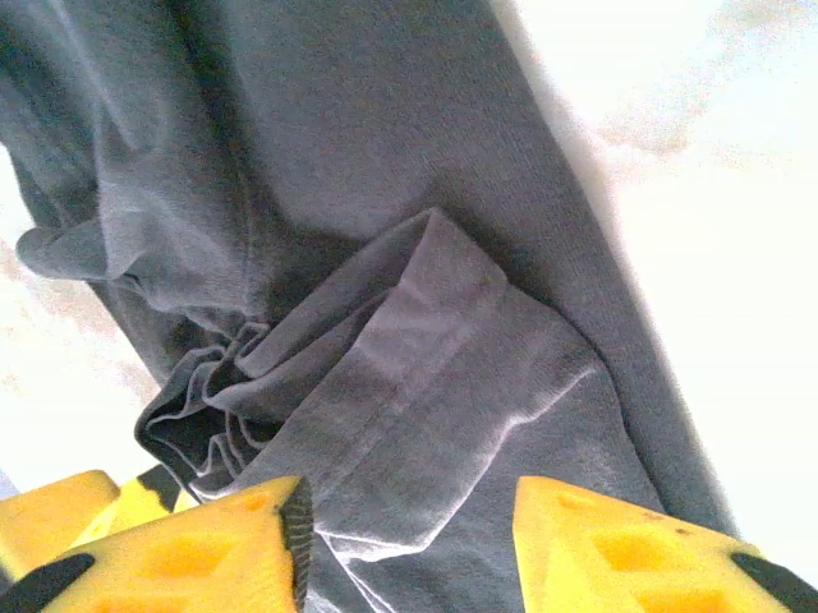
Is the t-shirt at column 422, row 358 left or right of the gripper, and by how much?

Right 0.003 meters.

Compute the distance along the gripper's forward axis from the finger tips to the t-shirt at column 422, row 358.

~0.049 meters.

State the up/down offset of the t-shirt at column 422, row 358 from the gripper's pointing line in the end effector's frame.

Up 0.002 meters.

